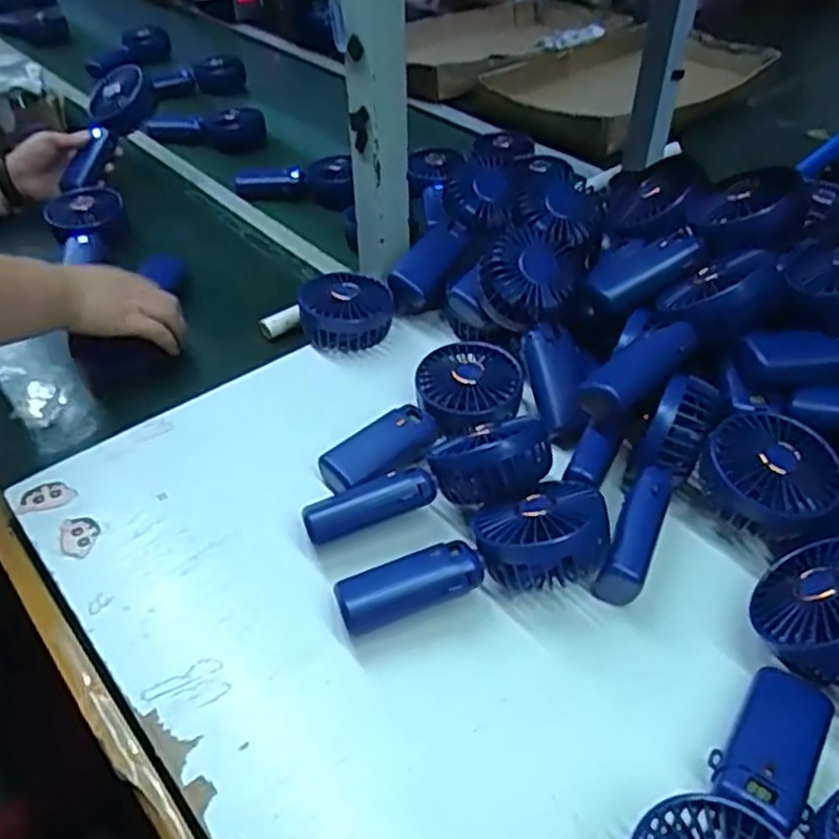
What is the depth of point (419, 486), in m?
0.492
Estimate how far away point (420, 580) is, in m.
0.448
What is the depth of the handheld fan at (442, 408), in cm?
58.9
